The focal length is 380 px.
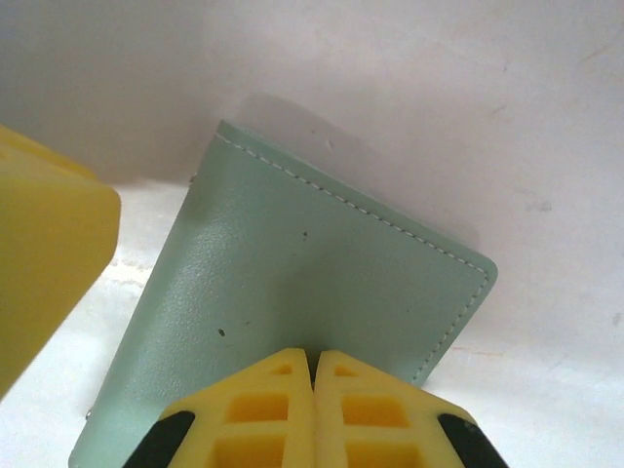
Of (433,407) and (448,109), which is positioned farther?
(448,109)

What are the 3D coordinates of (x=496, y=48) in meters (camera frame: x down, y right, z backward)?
(-0.044, 0.044, -0.089)

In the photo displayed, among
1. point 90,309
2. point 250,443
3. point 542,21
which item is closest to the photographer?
point 250,443

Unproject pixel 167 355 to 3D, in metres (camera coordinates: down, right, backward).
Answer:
(0.031, -0.037, -0.098)

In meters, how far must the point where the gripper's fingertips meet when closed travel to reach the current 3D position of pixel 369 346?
0.015

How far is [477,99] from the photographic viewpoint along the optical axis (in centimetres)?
9.2

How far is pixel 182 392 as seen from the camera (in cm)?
10.0

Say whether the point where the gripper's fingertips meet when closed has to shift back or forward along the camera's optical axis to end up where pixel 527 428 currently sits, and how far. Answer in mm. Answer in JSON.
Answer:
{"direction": "forward", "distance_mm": 22}

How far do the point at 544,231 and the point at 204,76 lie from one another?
95mm

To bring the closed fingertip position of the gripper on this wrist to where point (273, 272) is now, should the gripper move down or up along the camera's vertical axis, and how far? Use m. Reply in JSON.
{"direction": "up", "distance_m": 0.024}

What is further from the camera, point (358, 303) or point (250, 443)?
point (358, 303)

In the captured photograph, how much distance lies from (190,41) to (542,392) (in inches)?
5.37

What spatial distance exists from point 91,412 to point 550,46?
0.500 ft

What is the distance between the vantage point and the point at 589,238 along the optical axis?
3.97 inches

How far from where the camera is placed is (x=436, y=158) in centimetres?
9.6

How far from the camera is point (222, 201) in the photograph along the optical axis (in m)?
0.089

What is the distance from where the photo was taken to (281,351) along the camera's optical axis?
0.291ft

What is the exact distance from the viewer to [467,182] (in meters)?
0.097

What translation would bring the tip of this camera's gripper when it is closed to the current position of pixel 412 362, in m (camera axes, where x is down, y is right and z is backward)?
(0.000, 0.025, -0.005)

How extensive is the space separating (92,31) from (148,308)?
6.8 centimetres

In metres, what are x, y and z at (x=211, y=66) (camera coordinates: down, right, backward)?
(-0.040, -0.024, -0.091)

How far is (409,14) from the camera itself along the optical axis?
0.288 ft

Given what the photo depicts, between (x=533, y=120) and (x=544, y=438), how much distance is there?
0.096 meters

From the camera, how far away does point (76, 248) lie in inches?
2.36

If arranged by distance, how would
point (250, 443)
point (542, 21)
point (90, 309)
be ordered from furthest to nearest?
point (90, 309) > point (542, 21) > point (250, 443)

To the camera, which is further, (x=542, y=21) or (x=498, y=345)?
(x=498, y=345)
